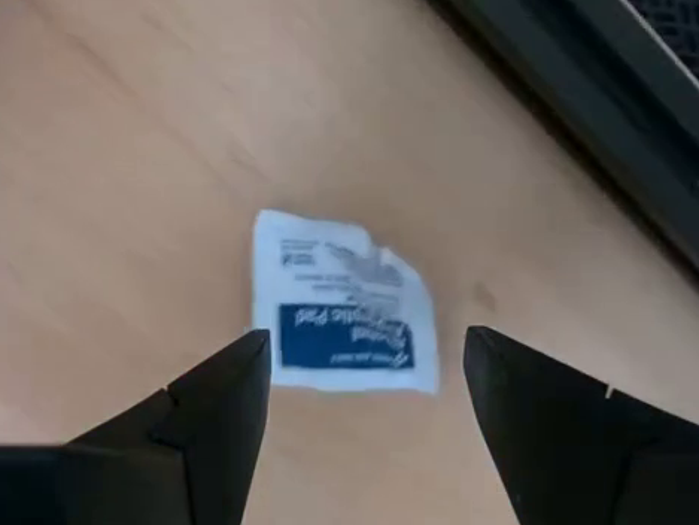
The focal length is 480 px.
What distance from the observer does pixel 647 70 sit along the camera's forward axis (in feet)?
0.315

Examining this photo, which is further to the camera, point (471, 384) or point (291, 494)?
point (291, 494)

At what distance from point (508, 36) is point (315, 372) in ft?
0.290

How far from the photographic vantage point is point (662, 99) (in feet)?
0.318

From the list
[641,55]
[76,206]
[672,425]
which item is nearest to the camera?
[672,425]

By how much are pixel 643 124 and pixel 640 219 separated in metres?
0.028

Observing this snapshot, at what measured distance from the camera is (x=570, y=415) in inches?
2.76

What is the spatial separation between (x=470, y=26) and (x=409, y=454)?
0.356ft

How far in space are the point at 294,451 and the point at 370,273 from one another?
0.056 metres

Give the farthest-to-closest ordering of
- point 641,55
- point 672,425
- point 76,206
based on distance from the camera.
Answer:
point 76,206, point 641,55, point 672,425

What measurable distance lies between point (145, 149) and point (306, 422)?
3.26 inches

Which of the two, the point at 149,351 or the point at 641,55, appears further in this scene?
the point at 149,351

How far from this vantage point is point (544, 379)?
7.9cm

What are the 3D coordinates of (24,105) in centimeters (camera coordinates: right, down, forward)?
(-8.0, -3.9, 11.3)

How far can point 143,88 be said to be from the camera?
0.368 ft

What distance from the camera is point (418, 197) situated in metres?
0.117

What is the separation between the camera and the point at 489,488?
136 millimetres

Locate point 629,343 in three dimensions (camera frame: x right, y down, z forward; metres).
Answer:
(0.070, 0.021, 0.126)

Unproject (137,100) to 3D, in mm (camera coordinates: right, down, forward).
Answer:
(-51, -39, 113)

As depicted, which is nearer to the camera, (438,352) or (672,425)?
(672,425)

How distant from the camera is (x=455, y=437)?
13.3 cm

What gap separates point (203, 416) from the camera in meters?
0.064

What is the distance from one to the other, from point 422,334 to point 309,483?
55mm
